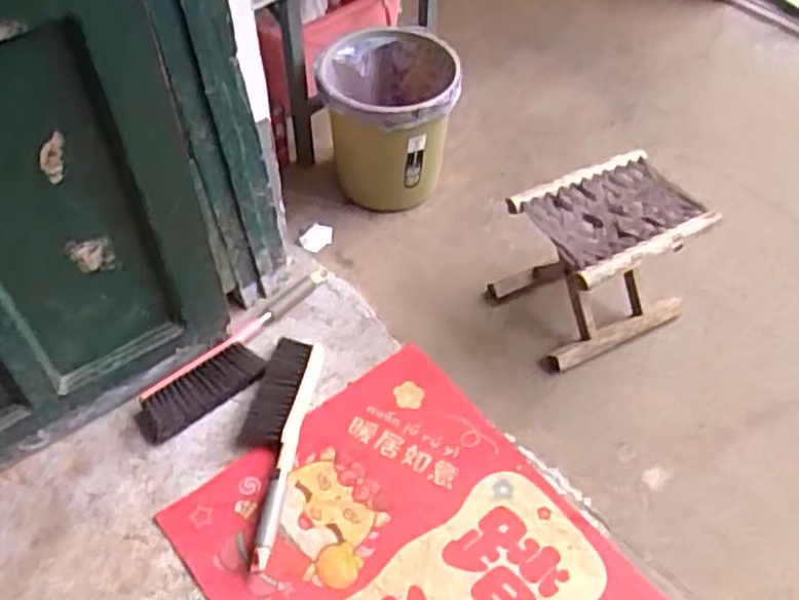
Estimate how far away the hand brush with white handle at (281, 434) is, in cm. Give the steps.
Edges: (313, 343), (251, 571)
Real size ≈ 37.0 cm
Apparent size = sqrt((313 - 251)^2 + (571 - 343)^2) = 236 px
Focal length ≈ 790 px
Depth = focal length * real size / apparent size = 790 * 37.0 / 236 = 123.9 cm
